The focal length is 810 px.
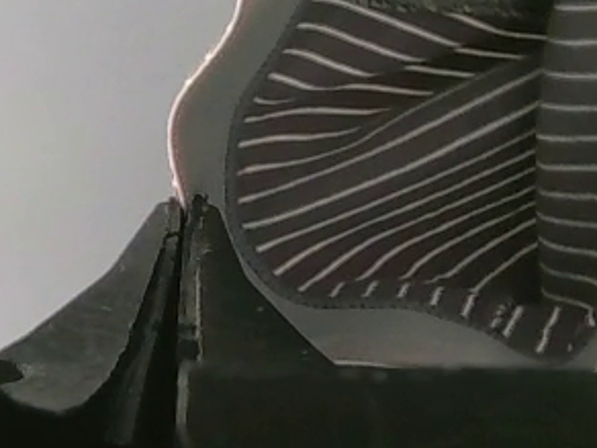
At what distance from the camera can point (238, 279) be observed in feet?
0.341

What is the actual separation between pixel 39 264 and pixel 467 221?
759 mm

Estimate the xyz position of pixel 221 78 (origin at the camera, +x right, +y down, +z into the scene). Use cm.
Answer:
(-1.3, -2.5, 13.6)

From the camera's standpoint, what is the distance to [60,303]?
2.908 feet

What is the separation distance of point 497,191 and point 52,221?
0.738 metres

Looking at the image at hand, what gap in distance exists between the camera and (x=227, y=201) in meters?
0.149

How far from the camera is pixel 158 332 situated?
89 mm

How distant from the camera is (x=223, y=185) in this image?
14.6cm

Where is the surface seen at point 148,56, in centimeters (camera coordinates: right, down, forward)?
(-15.3, -16.9, 79.4)

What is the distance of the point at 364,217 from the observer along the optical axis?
0.537 feet

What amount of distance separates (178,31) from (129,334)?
743 mm

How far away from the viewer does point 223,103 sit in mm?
138

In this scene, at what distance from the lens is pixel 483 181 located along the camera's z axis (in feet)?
0.541

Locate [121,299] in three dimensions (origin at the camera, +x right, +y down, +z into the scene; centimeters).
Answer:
(-2.1, 0.9, 9.6)

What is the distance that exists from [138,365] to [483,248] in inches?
4.14

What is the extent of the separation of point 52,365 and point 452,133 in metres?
0.106

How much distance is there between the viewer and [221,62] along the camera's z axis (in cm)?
13.5
